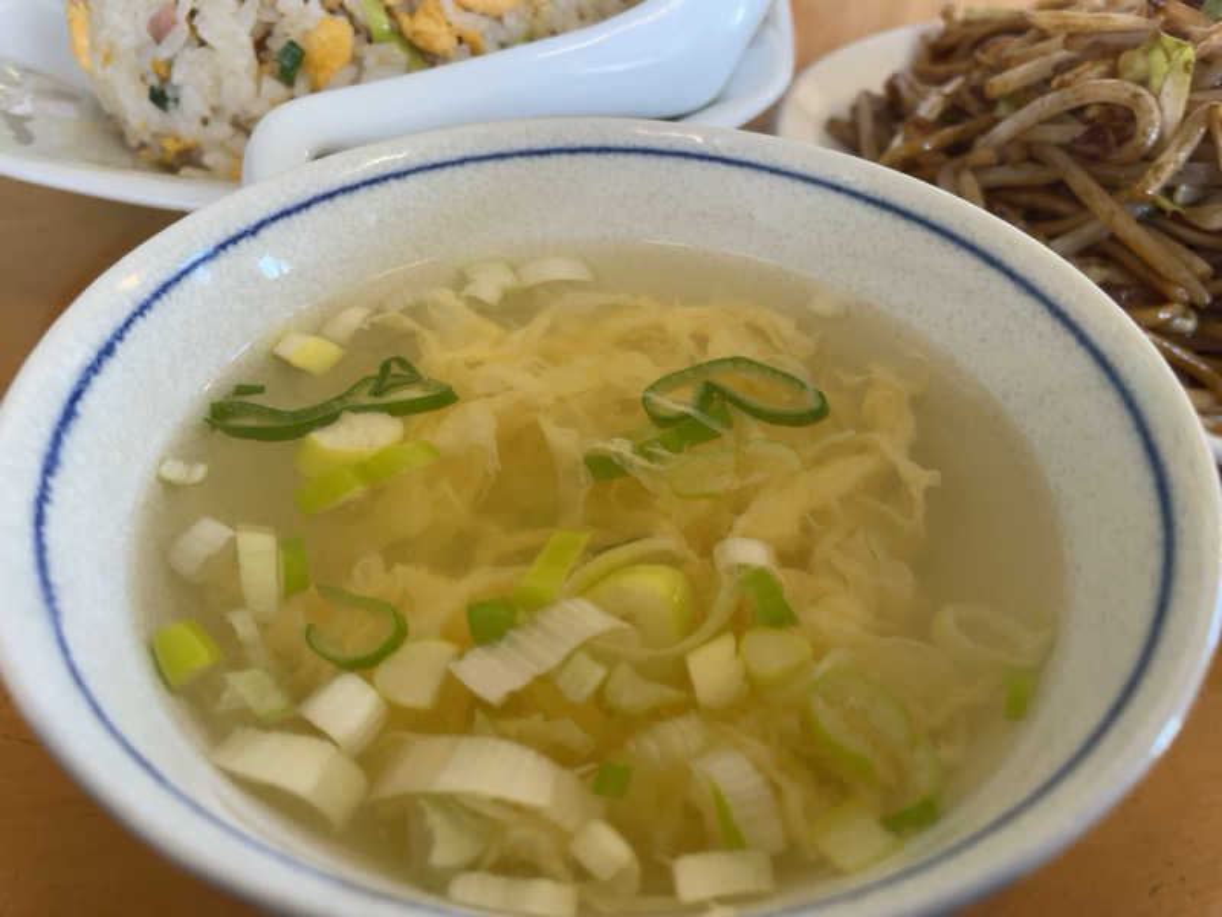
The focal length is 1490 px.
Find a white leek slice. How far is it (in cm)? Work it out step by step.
Location: (488, 775)
Edges: (390, 760), (591, 793)
Size in pixels = √((591 - 390)² + (793 - 760)²) = 204 px
Actual size ≈ 1.8 cm
Depth = focal length · actual size / size in pixels = 1490 · 1.8 / 204 = 13.1 cm
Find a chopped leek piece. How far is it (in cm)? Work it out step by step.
Location: (358, 396)
Edges: (208, 424), (449, 387)
Size in pixels = √((449 - 208)² + (424 - 387)²) = 244 px
Actual size ≈ 2.8 cm
Depth = focal length · actual size / size in pixels = 1490 · 2.8 / 244 = 17.1 cm
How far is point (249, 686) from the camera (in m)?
0.14
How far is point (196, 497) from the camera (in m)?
0.16
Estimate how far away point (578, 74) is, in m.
0.21
